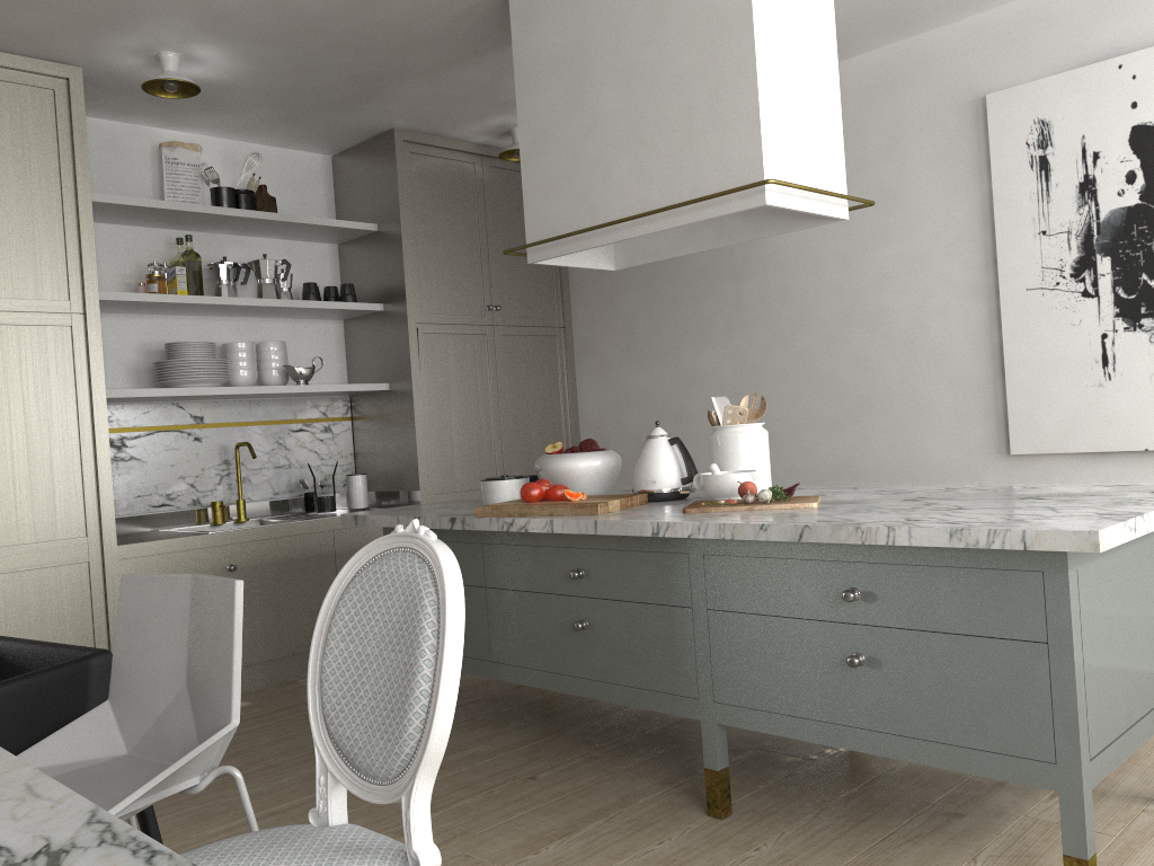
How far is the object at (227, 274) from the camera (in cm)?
436.0
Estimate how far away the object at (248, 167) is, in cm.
433.9
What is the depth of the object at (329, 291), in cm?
462.4
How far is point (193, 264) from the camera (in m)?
4.158
